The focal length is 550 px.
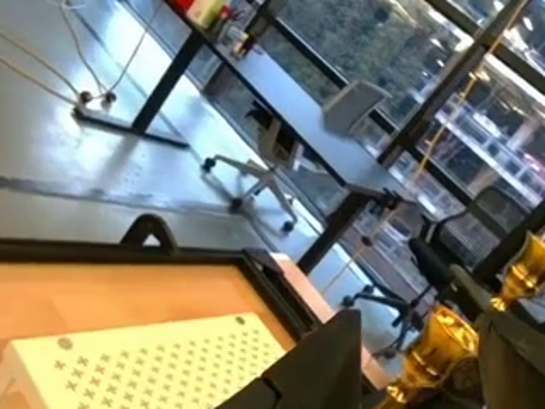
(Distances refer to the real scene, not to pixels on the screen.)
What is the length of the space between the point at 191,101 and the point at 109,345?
13.338 ft

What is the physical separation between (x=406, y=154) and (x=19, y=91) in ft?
7.274

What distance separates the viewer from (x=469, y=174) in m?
3.434

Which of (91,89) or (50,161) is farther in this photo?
(91,89)

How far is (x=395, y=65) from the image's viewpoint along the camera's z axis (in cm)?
371.4

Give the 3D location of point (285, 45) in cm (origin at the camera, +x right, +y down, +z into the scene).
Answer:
(11.1, -118.0, 421.6)

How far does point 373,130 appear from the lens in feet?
12.416

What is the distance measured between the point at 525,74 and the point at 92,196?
101.35 inches

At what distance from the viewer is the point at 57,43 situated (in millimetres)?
3683

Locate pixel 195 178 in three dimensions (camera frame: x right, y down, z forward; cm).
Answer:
(-43.6, -14.9, 336.4)

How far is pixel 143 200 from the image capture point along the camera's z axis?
2809 mm

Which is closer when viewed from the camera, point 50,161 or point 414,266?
point 50,161

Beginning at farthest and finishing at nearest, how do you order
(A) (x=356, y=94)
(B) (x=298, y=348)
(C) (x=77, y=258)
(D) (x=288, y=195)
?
1. (D) (x=288, y=195)
2. (A) (x=356, y=94)
3. (C) (x=77, y=258)
4. (B) (x=298, y=348)

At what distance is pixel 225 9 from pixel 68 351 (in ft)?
8.267

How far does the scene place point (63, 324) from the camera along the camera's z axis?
60.5 cm

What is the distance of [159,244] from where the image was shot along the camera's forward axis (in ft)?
2.733

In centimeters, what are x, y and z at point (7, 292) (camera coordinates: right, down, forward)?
(-26.0, 8.9, 59.6)

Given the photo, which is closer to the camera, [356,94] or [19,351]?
[19,351]

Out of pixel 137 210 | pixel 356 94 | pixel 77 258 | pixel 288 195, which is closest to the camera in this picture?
pixel 77 258

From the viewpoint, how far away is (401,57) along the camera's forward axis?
3703 millimetres

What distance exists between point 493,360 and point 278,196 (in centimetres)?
354.4

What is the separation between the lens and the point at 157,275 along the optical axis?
77.7 centimetres

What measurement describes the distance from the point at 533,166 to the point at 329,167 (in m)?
1.695
